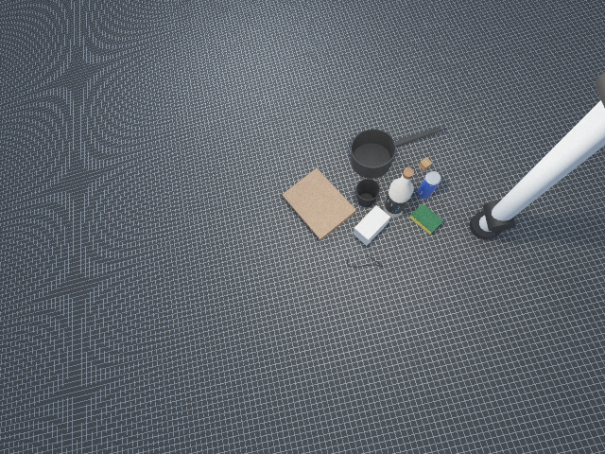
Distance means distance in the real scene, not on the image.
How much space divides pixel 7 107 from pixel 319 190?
5.679 feet

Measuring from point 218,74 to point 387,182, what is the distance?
97.9 centimetres

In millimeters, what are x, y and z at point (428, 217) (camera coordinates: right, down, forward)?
(468, -37, 1163)

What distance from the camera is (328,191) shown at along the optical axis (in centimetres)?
124.7

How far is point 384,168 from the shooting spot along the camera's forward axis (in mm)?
1211

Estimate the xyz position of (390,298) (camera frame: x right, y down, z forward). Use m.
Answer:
(0.316, 0.255, 1.122)

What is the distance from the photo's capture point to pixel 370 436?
1.002 m

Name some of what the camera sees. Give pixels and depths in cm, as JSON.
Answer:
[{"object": "can", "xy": [429, 184], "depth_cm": 110.4}, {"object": "box", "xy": [371, 225], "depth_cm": 112.3}, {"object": "sponge", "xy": [426, 218], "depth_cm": 116.2}]

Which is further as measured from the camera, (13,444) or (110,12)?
(110,12)

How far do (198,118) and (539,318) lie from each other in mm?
1571

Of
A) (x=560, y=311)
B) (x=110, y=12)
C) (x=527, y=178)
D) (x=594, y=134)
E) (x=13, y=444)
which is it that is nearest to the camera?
(x=594, y=134)

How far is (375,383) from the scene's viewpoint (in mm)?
1046

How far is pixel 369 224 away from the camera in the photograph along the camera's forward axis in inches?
44.29

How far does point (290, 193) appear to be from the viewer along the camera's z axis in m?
1.264

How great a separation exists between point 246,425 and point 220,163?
1015 mm

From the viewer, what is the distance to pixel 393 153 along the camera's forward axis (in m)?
1.220

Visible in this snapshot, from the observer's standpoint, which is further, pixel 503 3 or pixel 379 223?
pixel 503 3

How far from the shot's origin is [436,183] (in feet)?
3.581
